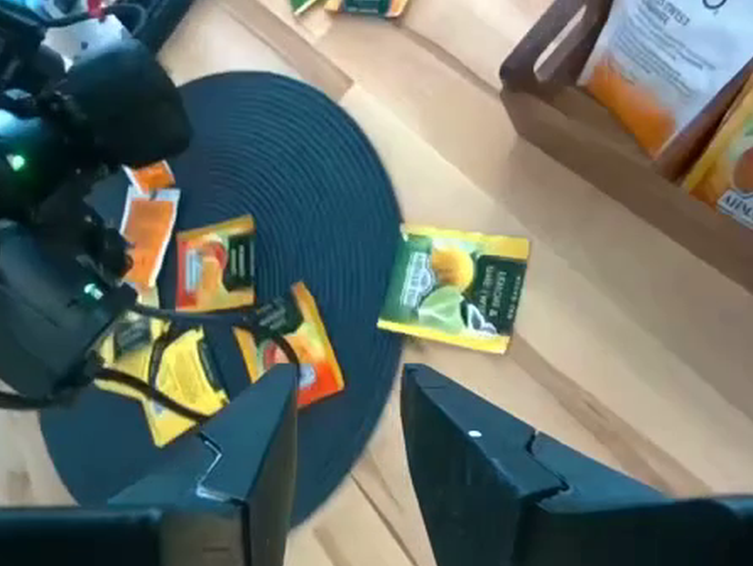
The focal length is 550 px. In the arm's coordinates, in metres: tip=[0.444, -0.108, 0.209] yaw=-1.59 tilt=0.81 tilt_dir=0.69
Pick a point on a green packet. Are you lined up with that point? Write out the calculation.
Green packet: at (455, 289)
Where the gripper would land if lowered vertically: (564, 413)
Offset right in the image: about -0.050 m
Offset up in the image: about 0.070 m
Image right, in the arm's axes = (cos(yaw), sin(yaw)) = (cos(-1.59), sin(-1.59)) = (-0.019, -1.000)
Image up, in the arm's axes = (-sin(yaw), cos(yaw)) = (1.000, -0.019)
Move = offset right * image right + offset up * image up = -0.050 * (-0.019, -1.000) + 0.070 * (1.000, -0.019) = (0.071, 0.049) m
New position = tip + move = (0.444, -0.108) + (0.071, 0.049) = (0.515, -0.059) m
Length of the move = sqrt(0.071^2 + 0.049^2) = 0.086 m
Lined up (within 0.02 m)? 0.086 >= 0.02, so no
